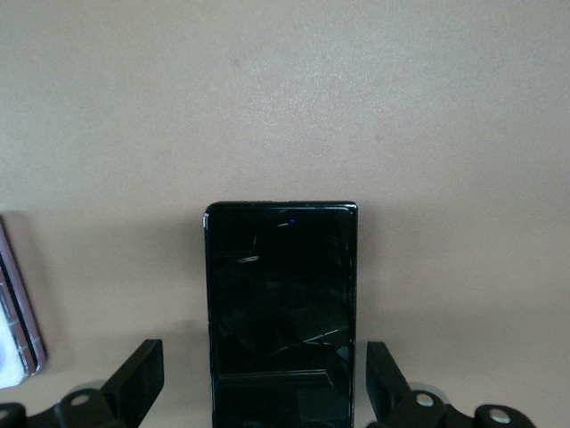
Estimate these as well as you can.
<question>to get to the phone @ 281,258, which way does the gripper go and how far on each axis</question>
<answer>0.8 centimetres to the right, 4.4 centimetres up, 0.1 centimetres back</answer>
